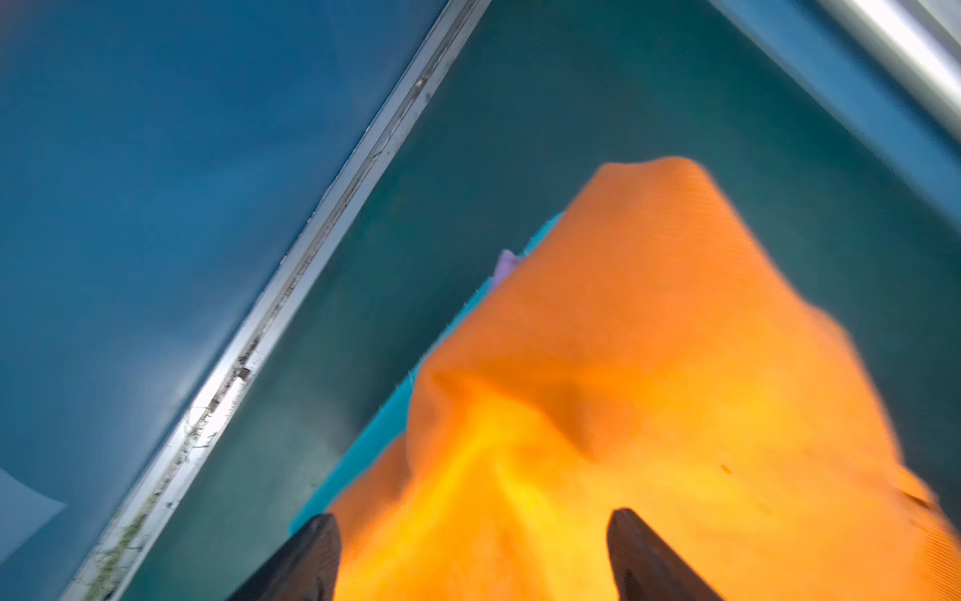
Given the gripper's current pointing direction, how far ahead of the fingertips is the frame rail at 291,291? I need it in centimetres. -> 16.5 centimetres.
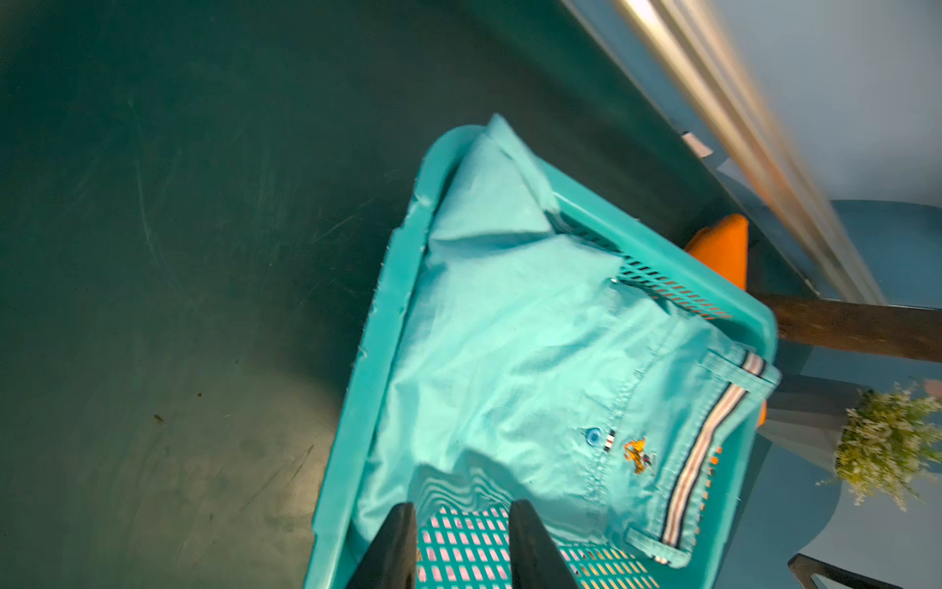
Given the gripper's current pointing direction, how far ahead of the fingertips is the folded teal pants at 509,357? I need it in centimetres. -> 12.1 centimetres.
